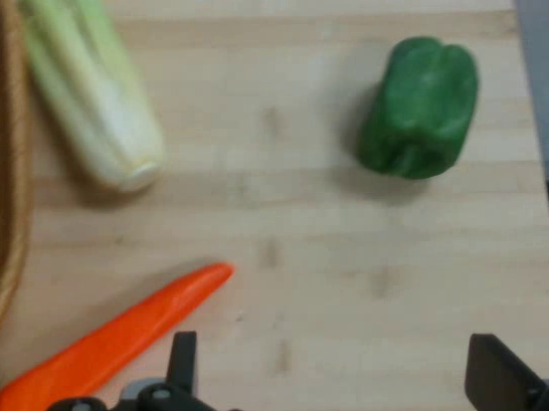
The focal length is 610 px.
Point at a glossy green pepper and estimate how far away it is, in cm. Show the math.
Pixel: (417, 105)
Endpoints: (395, 176), (448, 44)
Size in the image = sqrt((448 - 395)**2 + (176 - 44)**2) = 142 px
Real size ~ 9.0 cm
Distance = focal length * real size / size in the image = 610 * 9.0 / 142 = 38.7 cm
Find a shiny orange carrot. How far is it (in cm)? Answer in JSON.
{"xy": [117, 347], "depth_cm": 36.9}
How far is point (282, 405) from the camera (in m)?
0.393
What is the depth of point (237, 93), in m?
0.443
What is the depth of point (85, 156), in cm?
39.3
